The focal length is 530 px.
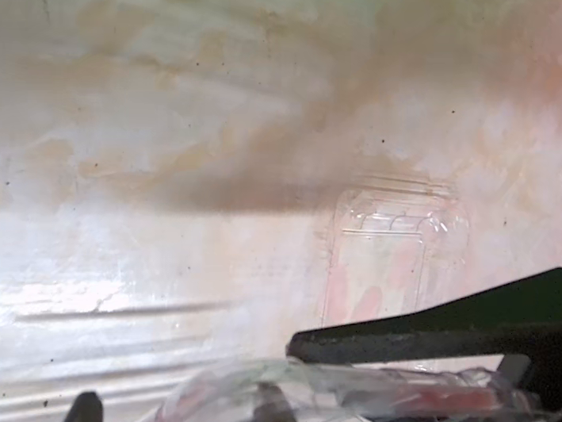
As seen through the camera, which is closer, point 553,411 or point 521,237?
point 553,411

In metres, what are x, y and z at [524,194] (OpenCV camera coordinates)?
(0.139, -0.013, 0.355)

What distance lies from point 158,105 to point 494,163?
0.718 ft

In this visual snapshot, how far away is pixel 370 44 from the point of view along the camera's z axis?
220 millimetres

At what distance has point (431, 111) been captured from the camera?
26.4cm

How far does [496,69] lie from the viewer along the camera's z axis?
11.50 inches

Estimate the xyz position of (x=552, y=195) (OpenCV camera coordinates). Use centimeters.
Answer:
(16.7, -1.3, 38.4)

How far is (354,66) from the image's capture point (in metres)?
0.22

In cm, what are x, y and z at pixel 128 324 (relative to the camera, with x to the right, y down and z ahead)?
(-5.3, 3.5, 18.2)

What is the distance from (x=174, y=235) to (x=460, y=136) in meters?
0.17

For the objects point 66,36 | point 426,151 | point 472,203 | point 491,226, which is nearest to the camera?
point 66,36

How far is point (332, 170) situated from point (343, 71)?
0.04 m

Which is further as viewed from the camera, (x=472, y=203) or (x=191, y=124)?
(x=472, y=203)

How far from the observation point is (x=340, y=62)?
0.21 meters

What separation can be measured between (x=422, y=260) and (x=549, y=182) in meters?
0.13

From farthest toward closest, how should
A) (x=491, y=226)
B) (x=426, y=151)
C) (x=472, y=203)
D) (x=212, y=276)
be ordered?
(x=491, y=226), (x=472, y=203), (x=426, y=151), (x=212, y=276)

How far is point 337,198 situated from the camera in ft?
0.78

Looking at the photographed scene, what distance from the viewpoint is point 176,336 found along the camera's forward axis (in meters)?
0.20

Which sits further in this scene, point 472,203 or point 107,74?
point 472,203

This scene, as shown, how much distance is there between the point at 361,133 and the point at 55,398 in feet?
0.49

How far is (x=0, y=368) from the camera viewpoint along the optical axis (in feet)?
0.51

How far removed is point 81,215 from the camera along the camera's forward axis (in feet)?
0.51
